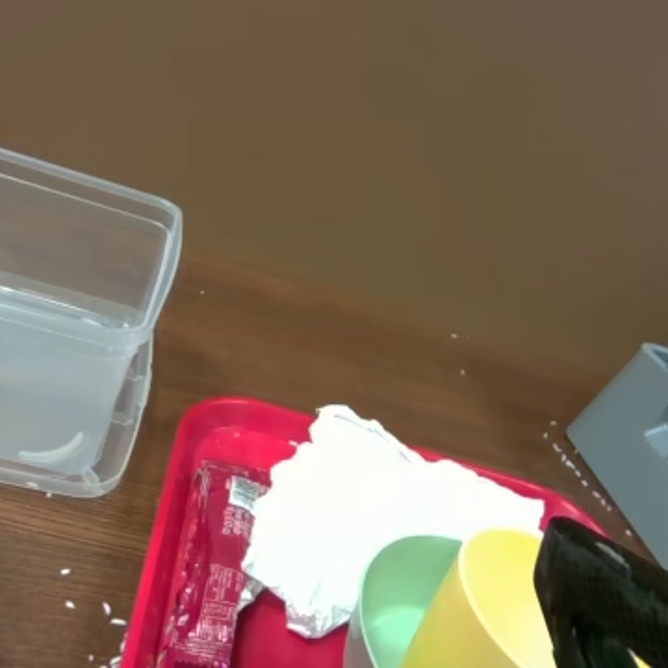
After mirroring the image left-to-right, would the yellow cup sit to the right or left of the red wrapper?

Left.

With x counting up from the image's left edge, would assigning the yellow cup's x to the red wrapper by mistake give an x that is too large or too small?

Too large.

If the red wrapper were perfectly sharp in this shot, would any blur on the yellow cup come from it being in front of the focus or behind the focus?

In front of the focus.

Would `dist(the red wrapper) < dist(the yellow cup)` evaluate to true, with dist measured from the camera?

No.

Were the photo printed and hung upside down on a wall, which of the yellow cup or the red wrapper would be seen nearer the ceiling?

The yellow cup.

